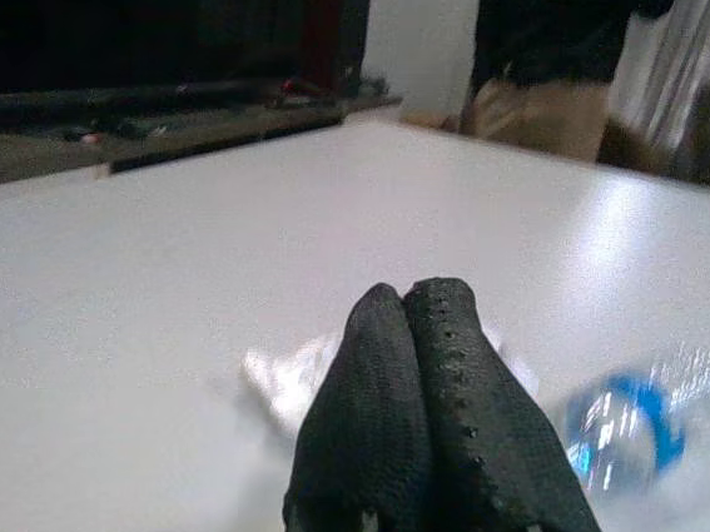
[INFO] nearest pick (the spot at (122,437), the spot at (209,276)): spot at (122,437)
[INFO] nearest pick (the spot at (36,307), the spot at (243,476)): spot at (243,476)
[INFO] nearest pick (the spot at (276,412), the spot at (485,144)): spot at (276,412)
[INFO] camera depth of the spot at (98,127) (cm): 106
